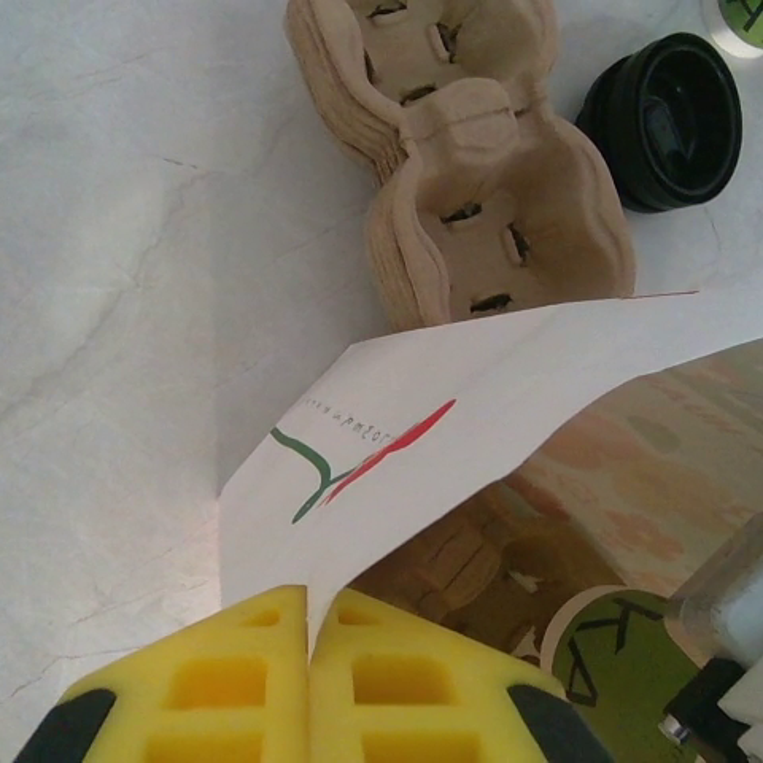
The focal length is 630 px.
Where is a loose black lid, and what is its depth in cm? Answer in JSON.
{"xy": [670, 120], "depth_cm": 35.2}
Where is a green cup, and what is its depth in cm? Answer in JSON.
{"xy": [614, 668], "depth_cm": 21.3}
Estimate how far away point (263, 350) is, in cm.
33.2
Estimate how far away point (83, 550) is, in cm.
31.1
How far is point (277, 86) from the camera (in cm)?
34.1
